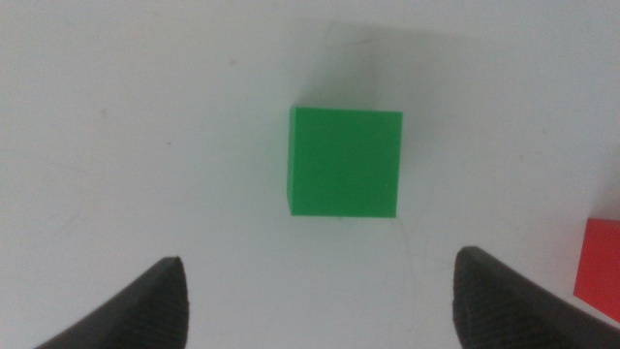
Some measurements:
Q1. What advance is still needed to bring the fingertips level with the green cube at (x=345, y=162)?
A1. 3.5 in

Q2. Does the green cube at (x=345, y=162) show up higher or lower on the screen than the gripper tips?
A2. higher

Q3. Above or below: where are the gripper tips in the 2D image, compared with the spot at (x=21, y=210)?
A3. below

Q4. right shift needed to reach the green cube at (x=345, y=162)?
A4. yes

